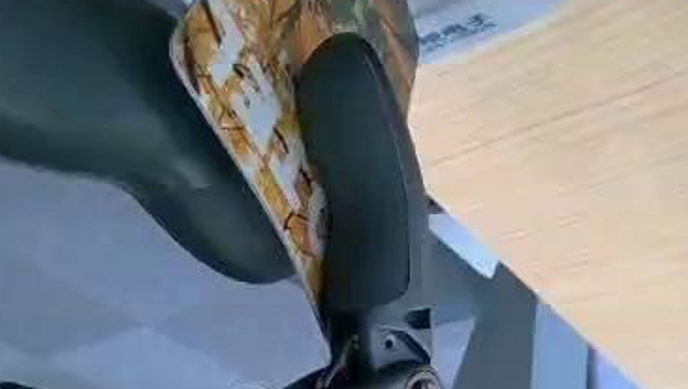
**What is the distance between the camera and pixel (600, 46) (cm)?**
23.7 cm

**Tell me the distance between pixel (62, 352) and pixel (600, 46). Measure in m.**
2.375 m

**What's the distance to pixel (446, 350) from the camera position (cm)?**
207.2 cm

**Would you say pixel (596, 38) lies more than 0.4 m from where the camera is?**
No

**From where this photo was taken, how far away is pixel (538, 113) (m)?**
0.262 m

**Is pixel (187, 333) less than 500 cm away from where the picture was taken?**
Yes

